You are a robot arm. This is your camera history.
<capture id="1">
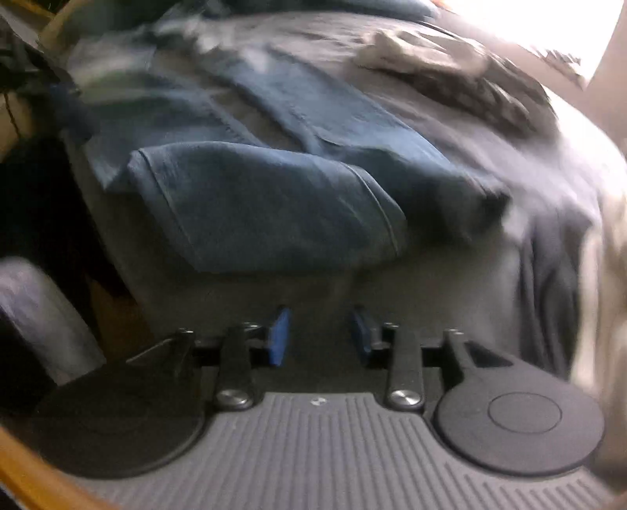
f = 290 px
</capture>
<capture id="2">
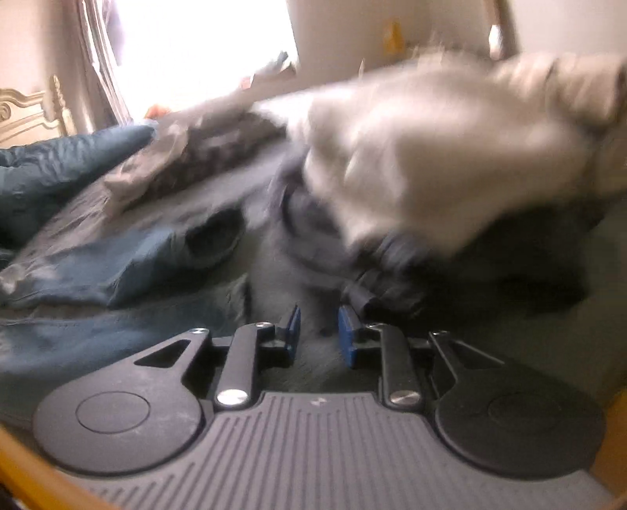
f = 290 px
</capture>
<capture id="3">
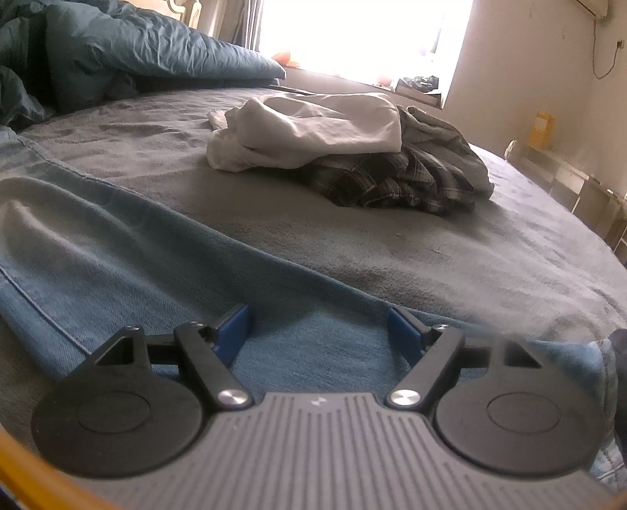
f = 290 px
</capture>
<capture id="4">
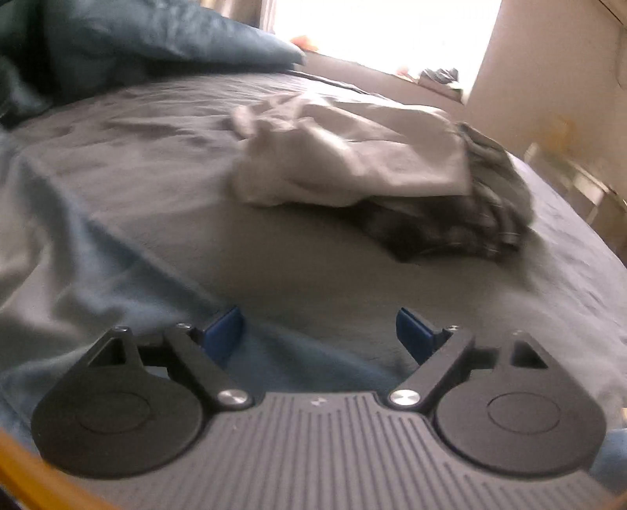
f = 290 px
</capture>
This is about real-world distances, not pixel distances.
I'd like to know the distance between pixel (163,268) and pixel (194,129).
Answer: roughly 0.265m
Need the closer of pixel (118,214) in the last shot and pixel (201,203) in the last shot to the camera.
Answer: pixel (118,214) in the last shot
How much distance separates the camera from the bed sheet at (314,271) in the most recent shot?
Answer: roughly 0.186m
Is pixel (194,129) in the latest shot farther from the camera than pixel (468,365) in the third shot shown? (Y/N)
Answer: Y
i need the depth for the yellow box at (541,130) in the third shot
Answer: roughly 1.539m
